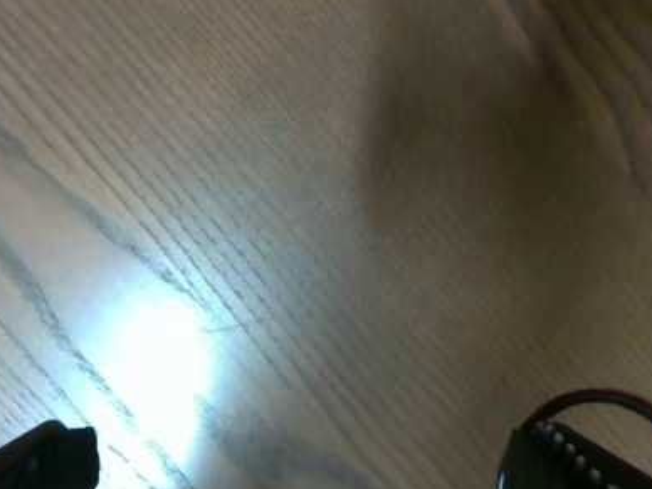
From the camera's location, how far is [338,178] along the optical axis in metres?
0.248

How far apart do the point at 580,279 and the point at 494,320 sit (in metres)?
0.043

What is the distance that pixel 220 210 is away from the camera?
25.0 centimetres

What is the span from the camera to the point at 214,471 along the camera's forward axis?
0.266 metres

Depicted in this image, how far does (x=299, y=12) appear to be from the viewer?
239mm

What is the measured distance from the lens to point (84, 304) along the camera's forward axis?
25.5cm

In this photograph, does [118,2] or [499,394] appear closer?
[118,2]

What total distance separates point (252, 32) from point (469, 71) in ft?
0.316

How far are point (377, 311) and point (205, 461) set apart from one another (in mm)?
113

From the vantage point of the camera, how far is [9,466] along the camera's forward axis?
0.246 feet

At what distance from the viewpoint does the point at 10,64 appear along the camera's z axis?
0.791 feet

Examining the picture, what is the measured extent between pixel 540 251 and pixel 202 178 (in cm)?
15.8

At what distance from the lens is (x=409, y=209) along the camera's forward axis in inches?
9.85

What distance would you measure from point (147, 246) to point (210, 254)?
1.19 inches

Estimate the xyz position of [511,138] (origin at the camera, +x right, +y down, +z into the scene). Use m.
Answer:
(0.082, -0.047, 0.247)

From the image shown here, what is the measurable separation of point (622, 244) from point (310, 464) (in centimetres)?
18.0

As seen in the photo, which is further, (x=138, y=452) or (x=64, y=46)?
(x=138, y=452)

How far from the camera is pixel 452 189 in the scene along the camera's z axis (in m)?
0.249

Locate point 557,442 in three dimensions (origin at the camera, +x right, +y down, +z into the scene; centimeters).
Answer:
(3.8, 3.3, 9.1)

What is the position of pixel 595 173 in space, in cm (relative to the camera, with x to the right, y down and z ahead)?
(12.0, -3.1, 24.9)
